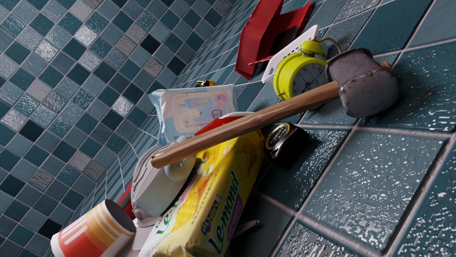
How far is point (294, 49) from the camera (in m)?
0.592
